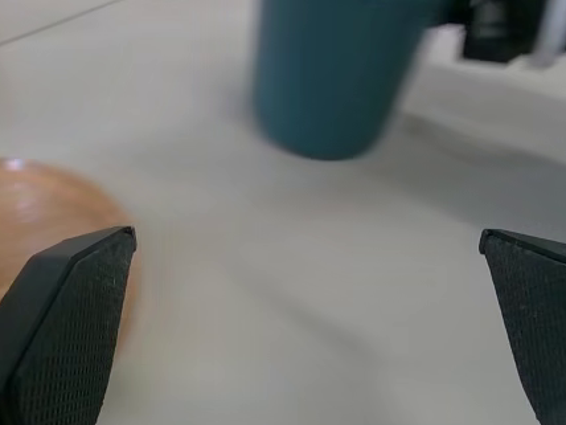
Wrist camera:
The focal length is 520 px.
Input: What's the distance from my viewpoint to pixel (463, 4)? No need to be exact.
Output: 24 cm
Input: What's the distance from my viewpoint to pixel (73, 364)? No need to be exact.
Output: 7 cm
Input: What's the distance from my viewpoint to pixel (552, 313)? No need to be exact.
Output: 8 cm
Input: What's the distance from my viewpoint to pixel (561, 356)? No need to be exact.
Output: 8 cm
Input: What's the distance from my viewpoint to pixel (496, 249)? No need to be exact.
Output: 10 cm
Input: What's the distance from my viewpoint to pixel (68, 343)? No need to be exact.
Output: 7 cm
